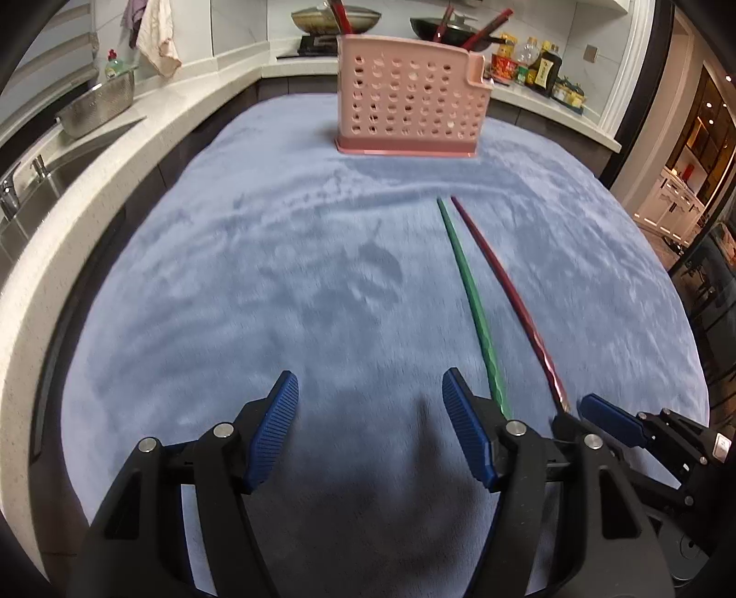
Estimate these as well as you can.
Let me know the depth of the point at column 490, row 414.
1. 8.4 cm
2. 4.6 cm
1.
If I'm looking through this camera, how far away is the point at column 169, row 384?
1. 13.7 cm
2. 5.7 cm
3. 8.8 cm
1.
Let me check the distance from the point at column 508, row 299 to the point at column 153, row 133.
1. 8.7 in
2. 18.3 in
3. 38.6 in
2.
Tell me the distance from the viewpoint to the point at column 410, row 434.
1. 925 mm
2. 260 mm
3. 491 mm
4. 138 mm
4.
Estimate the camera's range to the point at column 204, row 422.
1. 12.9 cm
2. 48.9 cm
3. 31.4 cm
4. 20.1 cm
1.
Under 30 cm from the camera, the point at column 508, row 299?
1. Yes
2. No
1.
